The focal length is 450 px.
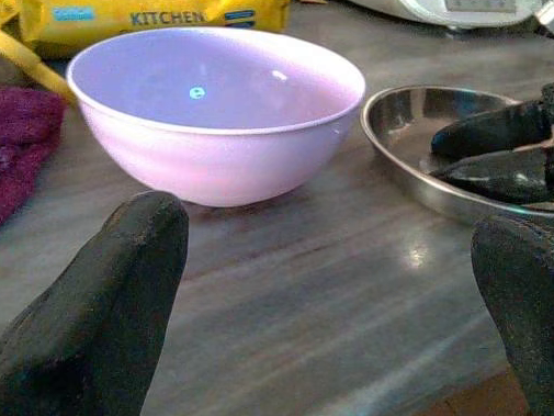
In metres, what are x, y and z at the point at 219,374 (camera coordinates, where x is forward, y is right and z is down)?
(0.148, -0.019, 0.055)

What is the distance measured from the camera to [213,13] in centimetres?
36.9

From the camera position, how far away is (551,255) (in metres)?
0.073

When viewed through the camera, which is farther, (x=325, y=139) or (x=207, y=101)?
(x=207, y=101)

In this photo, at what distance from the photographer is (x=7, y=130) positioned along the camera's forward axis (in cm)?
21.4

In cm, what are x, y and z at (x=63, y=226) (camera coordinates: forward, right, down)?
(20.1, -9.5, 0.8)

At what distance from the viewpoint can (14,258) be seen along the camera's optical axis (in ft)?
0.603

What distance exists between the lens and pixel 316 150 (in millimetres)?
180

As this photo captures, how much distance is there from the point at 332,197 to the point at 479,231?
13.9 cm

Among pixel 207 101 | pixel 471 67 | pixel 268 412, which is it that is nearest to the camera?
pixel 268 412

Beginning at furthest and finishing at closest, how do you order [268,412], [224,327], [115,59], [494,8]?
1. [494,8]
2. [115,59]
3. [224,327]
4. [268,412]

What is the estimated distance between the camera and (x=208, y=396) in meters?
0.142

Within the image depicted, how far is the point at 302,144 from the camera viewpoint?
0.171 meters

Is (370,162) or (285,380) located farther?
(370,162)

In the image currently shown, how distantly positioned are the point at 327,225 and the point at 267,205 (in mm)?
32

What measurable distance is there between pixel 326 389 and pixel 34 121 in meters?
0.192

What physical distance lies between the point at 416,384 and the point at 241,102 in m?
0.183

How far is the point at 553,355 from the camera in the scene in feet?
0.234

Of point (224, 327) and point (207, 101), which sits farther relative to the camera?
point (207, 101)

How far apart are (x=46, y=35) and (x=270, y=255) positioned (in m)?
0.242

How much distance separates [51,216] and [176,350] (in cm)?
9.7

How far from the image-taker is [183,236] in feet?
0.330

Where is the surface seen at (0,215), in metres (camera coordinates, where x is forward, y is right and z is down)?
(0.196, -0.119, 0.003)
